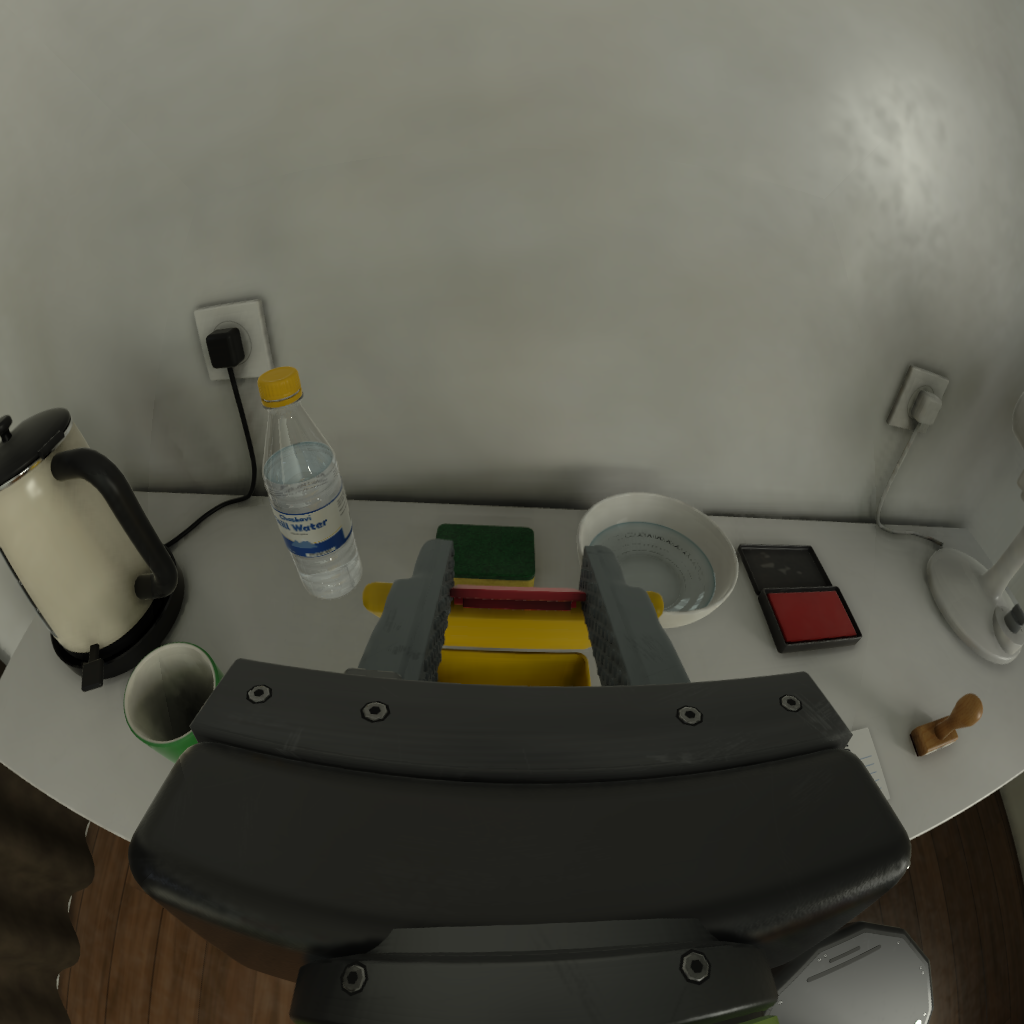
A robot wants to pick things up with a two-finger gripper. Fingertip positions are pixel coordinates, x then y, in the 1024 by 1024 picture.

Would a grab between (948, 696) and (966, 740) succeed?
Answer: Yes

